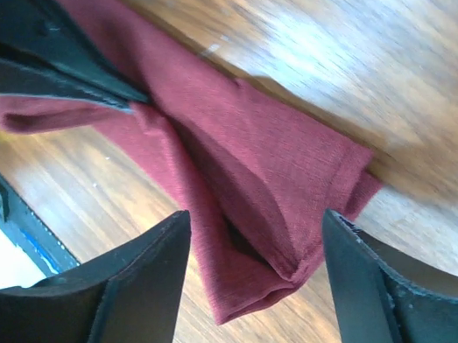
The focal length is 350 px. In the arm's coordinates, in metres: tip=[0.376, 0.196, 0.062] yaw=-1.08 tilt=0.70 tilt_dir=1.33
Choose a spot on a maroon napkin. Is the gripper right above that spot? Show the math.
Maroon napkin: pixel (256, 170)
Spot straight below the gripper: (293, 185)
Error right in the picture ≈ -0.027 m
Error up in the picture ≈ 0.001 m
Picture right, in the arm's axes = (cos(yaw), sin(yaw)) = (cos(-1.08), sin(-1.08)) = (0.471, -0.882)
Picture up, in the arm's axes = (-sin(yaw), cos(yaw)) = (0.882, 0.471)
Move = error right · picture right + error up · picture up = -0.027 · (0.471, -0.882) + 0.001 · (0.882, 0.471) = (-0.012, 0.024) m
Target = tip + move = (0.376, 0.196) + (-0.012, 0.024) = (0.364, 0.220) m
Length of the move = √((-0.012)² + 0.024²) = 0.027 m
Lined up (within 0.02 m)? 0.027 ≥ 0.02, so no
